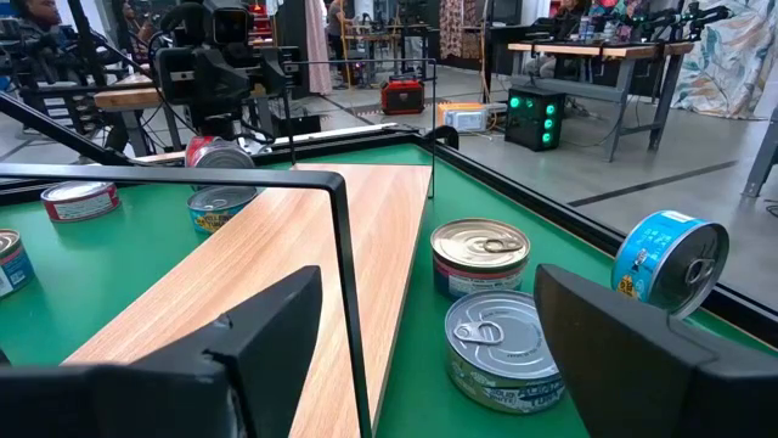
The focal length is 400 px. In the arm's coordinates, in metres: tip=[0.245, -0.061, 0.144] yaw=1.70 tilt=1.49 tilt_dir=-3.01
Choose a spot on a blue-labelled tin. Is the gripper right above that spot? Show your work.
Blue-labelled tin: pixel (671, 257)
Going straight down, the gripper lands: below the image
Offset right in the image ≈ 0.182 m
Offset up in the image ≈ 0.142 m
Image right, in the arm's axes = (cos(yaw), sin(yaw)) = (cos(1.70), sin(1.70)) = (-0.129, 0.992)
Image up, in the arm's axes = (-sin(yaw), cos(yaw)) = (-0.992, -0.129)
Move = offset right × image right + offset up × image up = 0.182 × (-0.129, 0.992) + 0.142 × (-0.992, -0.129) = (-0.164, 0.162) m
New position = tip + move = (0.245, -0.061) + (-0.164, 0.162) = (0.081, 0.101) m
Distance to move = √((-0.164)² + 0.162²) = 0.231 m
Lined up (within 0.02 m)? 0.231 ≥ 0.02, so no
